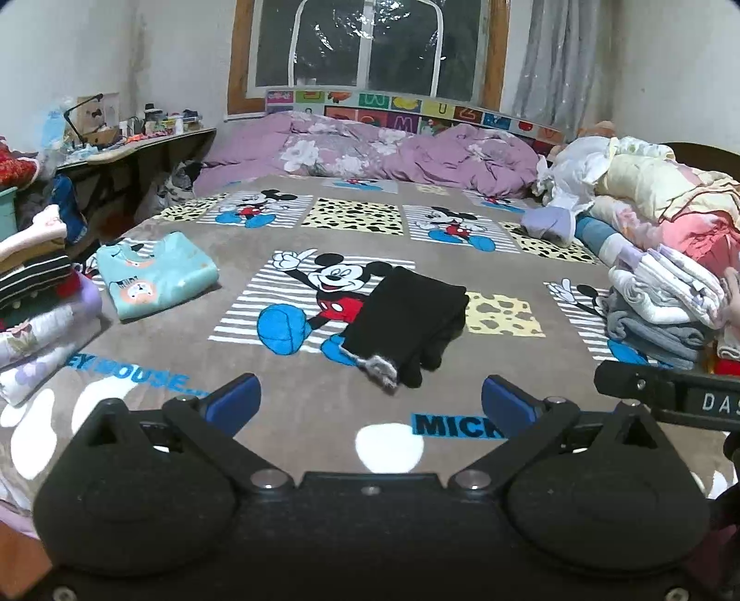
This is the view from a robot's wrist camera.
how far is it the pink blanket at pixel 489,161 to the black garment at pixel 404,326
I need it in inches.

53

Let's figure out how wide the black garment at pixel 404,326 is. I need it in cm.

12

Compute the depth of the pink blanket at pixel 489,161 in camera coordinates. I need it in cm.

146

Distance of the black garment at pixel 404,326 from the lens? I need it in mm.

414

